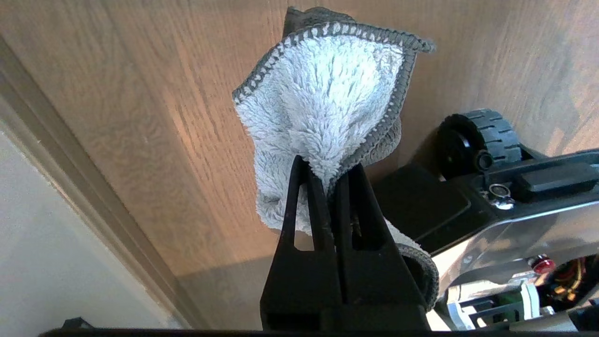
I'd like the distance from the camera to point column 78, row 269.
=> 41.5 centimeters, roughly.
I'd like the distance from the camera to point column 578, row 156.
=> 38.1 centimeters, roughly.
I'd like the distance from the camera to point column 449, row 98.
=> 51.4 centimeters, roughly.
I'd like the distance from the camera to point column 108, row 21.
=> 35.2 centimeters, roughly.
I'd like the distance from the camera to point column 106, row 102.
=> 40.7 centimeters, roughly.
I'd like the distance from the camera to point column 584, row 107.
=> 58.4 centimeters, roughly.
